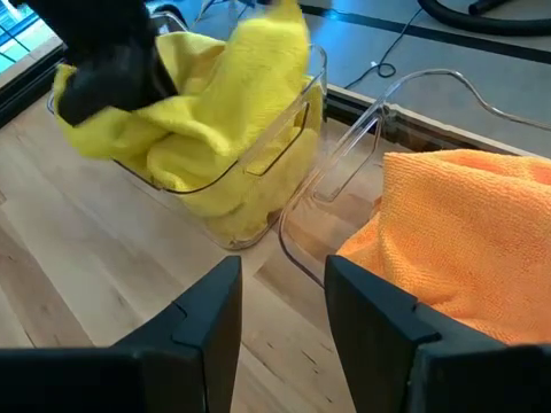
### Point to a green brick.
I can't answer that: there isn't a green brick in the photo.

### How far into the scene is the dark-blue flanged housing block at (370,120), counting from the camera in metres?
I don't see a dark-blue flanged housing block.

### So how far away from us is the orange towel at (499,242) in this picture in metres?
approx. 0.188 meters

